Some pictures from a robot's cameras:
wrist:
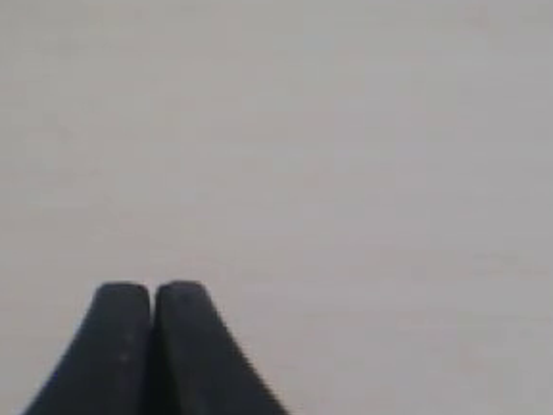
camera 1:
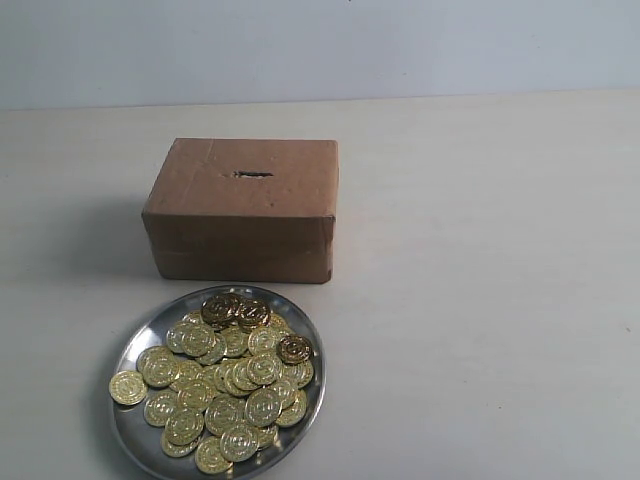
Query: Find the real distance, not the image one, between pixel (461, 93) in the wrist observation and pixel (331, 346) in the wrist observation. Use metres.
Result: 0.213 m
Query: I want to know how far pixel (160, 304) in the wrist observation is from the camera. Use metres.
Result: 0.110 m
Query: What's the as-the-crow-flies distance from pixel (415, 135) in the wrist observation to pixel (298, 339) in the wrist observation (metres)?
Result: 0.163 m
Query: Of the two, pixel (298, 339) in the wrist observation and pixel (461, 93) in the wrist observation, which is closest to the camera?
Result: pixel (298, 339) in the wrist observation
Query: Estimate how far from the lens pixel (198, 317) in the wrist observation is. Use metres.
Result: 0.107 m
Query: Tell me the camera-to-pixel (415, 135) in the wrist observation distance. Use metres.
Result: 0.511 m
